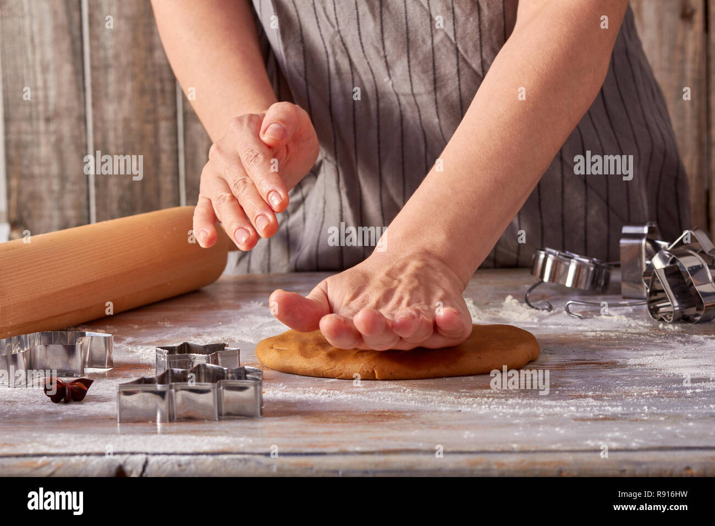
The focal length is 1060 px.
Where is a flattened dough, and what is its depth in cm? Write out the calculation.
Pixel: (400, 363)
Endpoints: (260, 359), (537, 352)
Size in pixels = √((537 - 260)² + (359 - 352)²) = 277 px
True size ≈ 16.8 cm
Depth = focal length × true size / size in pixels = 1060 × 16.8 / 277 = 64.3 cm
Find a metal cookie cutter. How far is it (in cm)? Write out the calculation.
Pixel: (192, 395)
Endpoints: (116, 402), (262, 387)
Size in pixels = √((262 - 116)² + (402 - 387)²) = 147 px
True size ≈ 7.6 cm
Depth = focal length × true size / size in pixels = 1060 × 7.6 / 147 = 54.8 cm
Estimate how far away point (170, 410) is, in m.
0.55
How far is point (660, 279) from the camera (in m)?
0.75
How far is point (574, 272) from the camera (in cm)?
87.8
